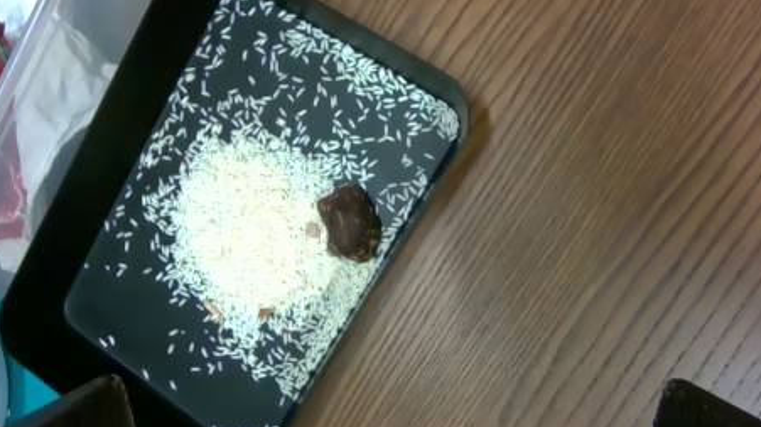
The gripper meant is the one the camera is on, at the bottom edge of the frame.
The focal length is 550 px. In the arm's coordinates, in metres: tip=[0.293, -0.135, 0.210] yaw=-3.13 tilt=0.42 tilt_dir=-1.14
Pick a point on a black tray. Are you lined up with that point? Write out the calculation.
Black tray: at (93, 319)
Spot straight below the gripper: (461, 250)
Gap right in the picture: about -0.240 m
Gap up in the picture: about -0.053 m
Picture right, in the arm's axes = (cos(yaw), sin(yaw)) = (cos(-3.13), sin(-3.13)) = (-1.000, -0.012)
Picture up, in the arm's axes = (-sin(yaw), cos(yaw)) = (0.012, -1.000)
Move = gap right * picture right + gap up * picture up = -0.240 * (-1.000, -0.012) + (-0.053) * (0.012, -1.000) = (0.239, 0.056) m
Target = tip + move = (0.293, -0.135) + (0.239, 0.056) = (0.532, -0.079) m
Length of the move = sqrt(0.239^2 + 0.056^2) = 0.245 m
Lined up (within 0.02 m)? 0.245 >= 0.02, so no
